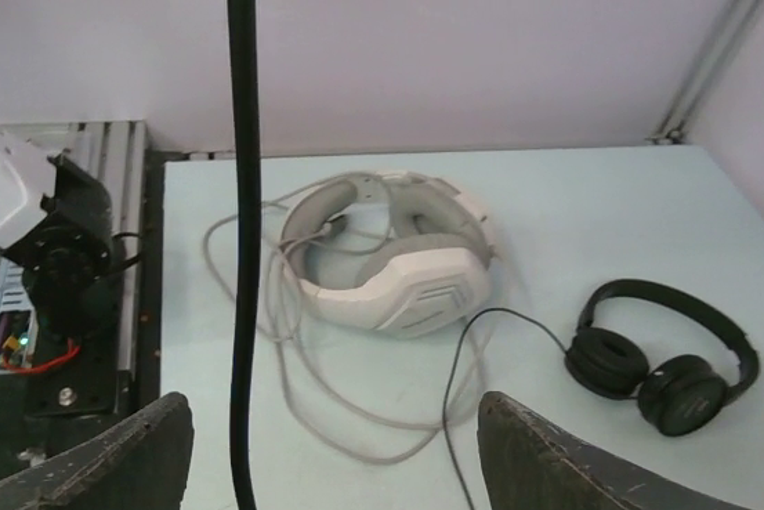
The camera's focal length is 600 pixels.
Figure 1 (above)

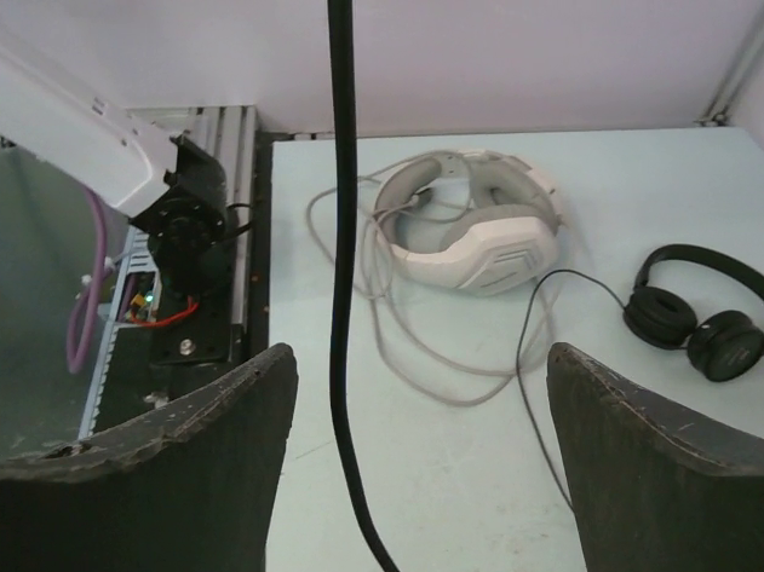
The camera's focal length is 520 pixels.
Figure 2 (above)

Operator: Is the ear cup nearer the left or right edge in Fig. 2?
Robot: right
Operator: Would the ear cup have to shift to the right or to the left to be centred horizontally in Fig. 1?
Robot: left
